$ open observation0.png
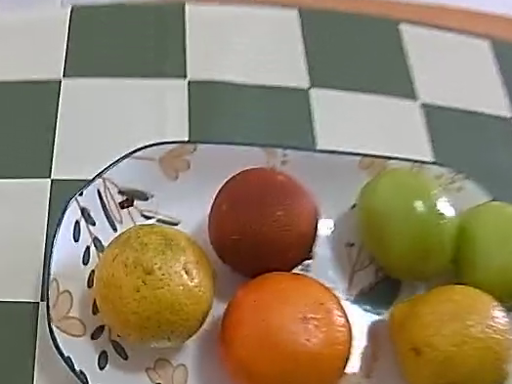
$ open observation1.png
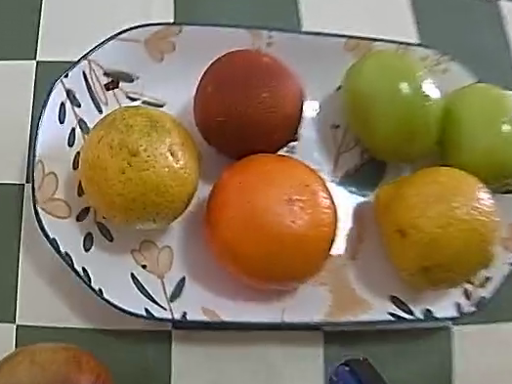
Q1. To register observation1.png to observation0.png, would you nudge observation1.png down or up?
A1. Down

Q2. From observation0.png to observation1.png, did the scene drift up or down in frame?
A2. Up

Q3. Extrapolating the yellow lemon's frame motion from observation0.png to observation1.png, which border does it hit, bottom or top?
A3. Top

